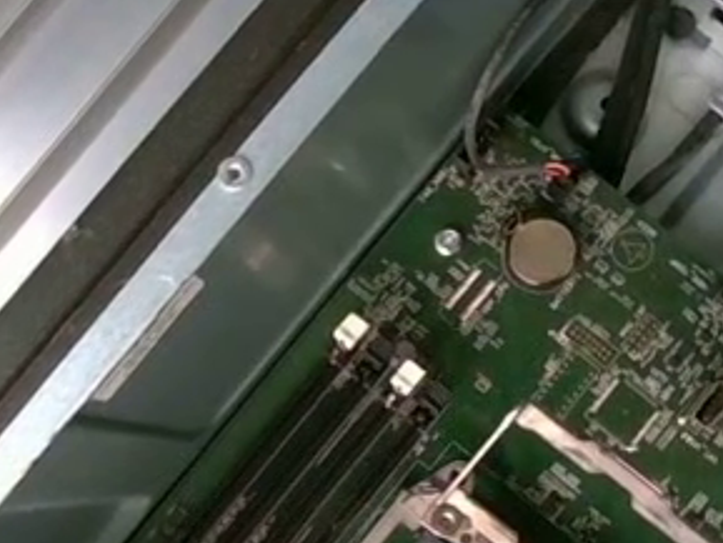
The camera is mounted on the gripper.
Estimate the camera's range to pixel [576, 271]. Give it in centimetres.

29.4 centimetres.

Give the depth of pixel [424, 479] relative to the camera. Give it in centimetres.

28.5 centimetres.

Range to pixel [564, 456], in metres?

0.284 metres.

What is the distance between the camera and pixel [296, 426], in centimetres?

28.9 centimetres.

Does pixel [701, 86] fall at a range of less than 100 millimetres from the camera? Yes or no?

No.

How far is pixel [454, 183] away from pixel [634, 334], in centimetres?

7.0 centimetres.

